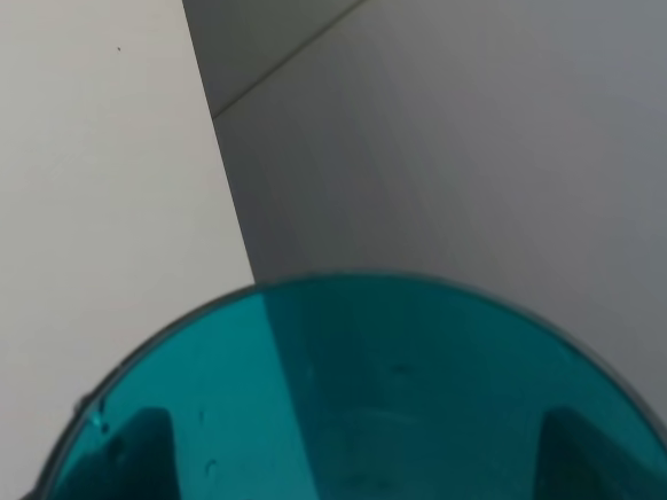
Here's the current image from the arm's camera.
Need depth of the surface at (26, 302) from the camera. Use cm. 27.3
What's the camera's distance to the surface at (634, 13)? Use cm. 33.6
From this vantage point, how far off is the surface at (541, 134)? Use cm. 36.3
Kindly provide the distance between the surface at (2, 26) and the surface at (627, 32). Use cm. 28.5
